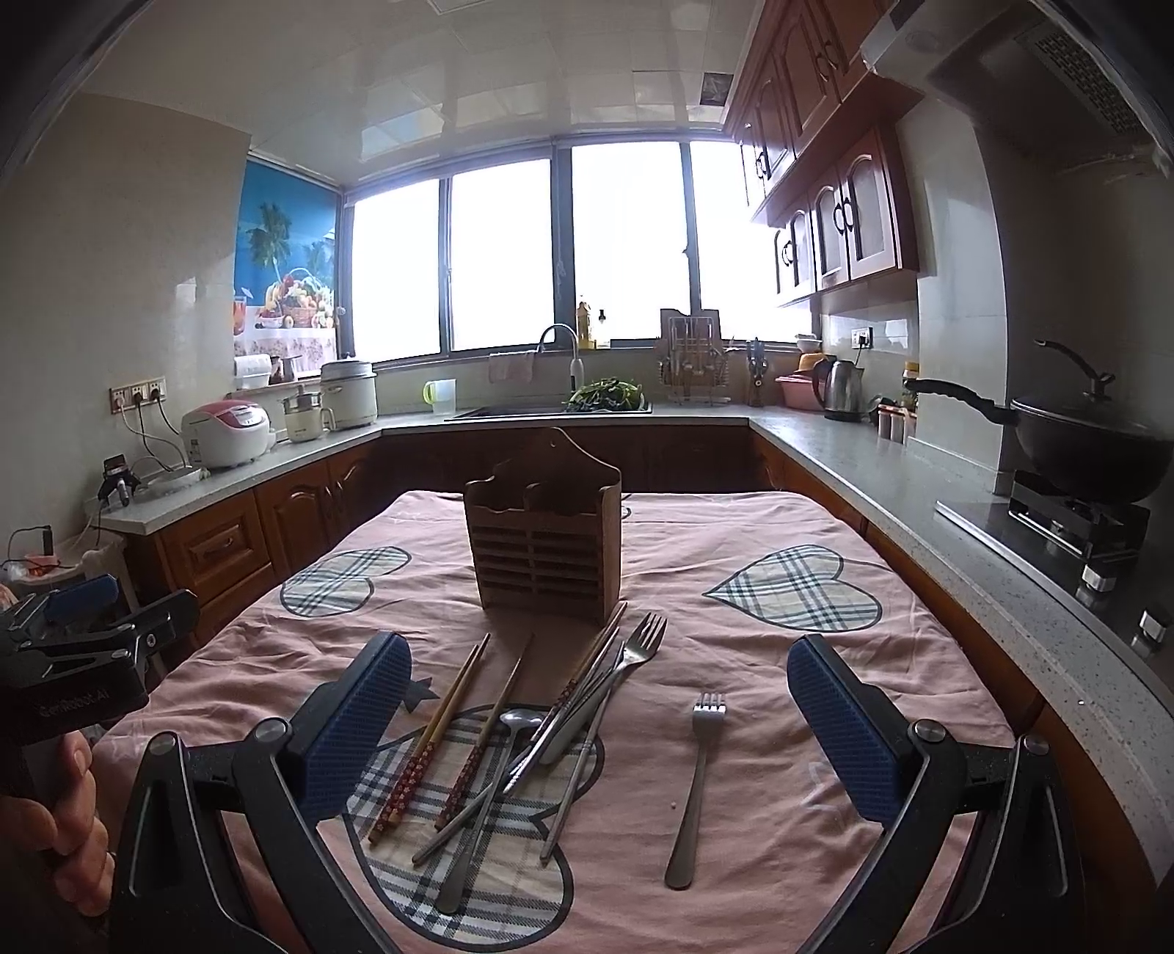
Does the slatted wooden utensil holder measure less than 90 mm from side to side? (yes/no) No.
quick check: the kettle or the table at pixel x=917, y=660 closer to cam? The table.
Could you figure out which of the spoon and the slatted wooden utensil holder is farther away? The slatted wooden utensil holder.
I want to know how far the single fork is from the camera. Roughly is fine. 245 mm.
